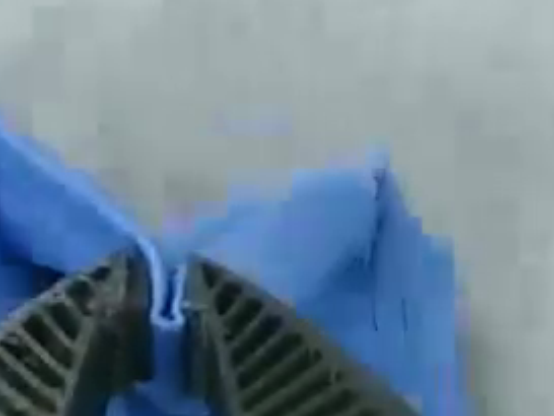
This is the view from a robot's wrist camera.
Query: Which one is more in the foreground, point column 408, row 108 or point column 406, row 311?
A) point column 408, row 108
B) point column 406, row 311
Result: B)
Query: Estimate depth: point column 262, row 118.
A) 19.2 in
B) 11.7 in
Result: B)
Query: Estimate the true distance between point column 262, row 118 and point column 512, row 274.
A) 3.6 in
B) 5.1 in
Result: A)
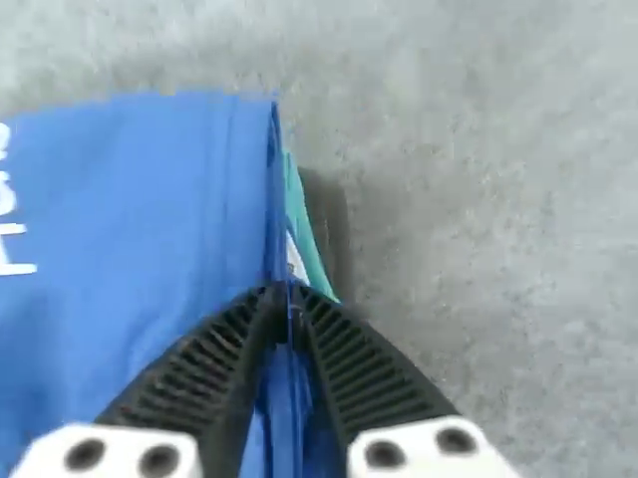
Query: Which one is more in the foreground, point column 345, row 351 or point column 529, row 440?
A) point column 345, row 351
B) point column 529, row 440
Result: A)
Query: Estimate depth: point column 545, row 86.
A) 7.9 in
B) 62.1 in
C) 15.8 in
D) 31.3 in
Result: A)
Query: Estimate the true distance between point column 318, row 224 and point column 351, row 190.
A) 0.8 in
B) 1.4 in
Result: A)
